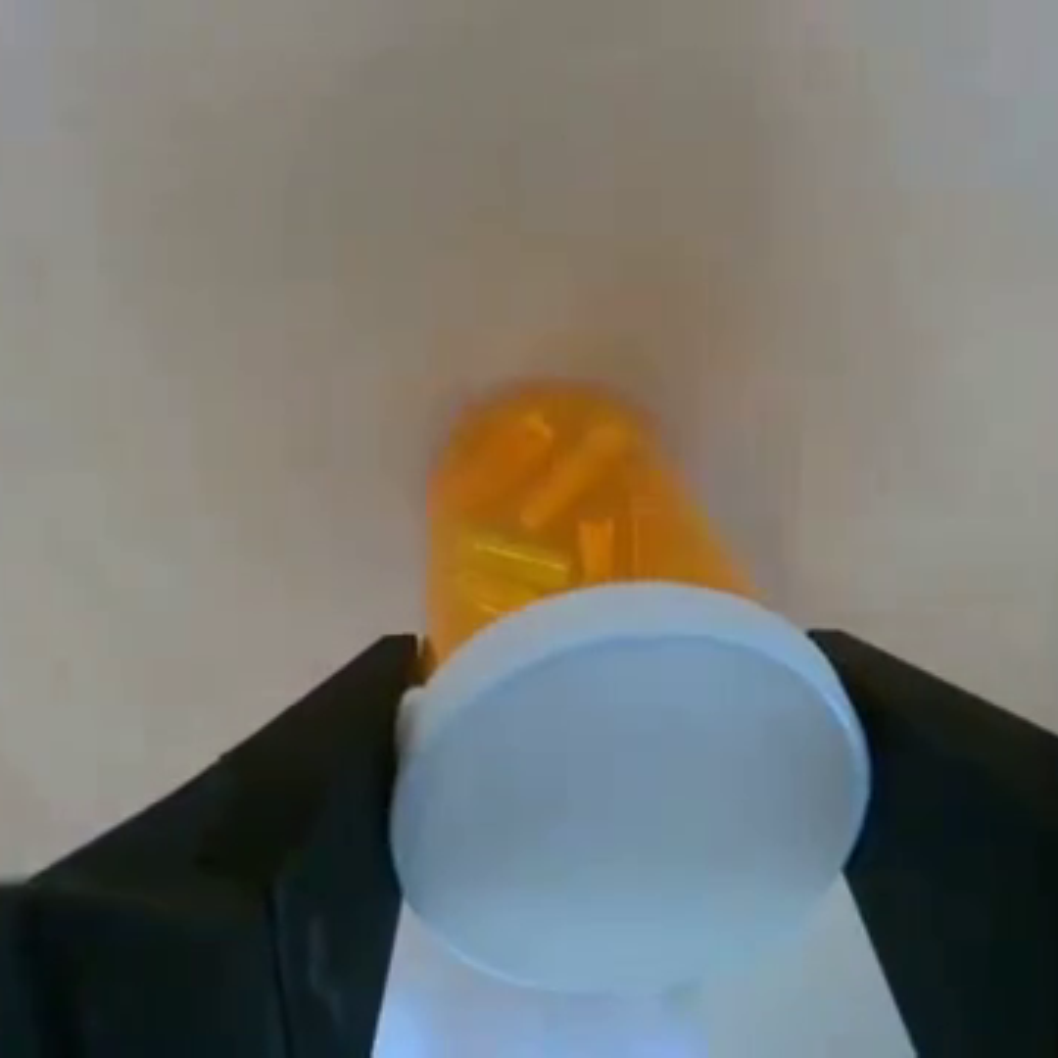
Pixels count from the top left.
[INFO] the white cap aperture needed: 4.1cm
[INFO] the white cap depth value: 8.1cm
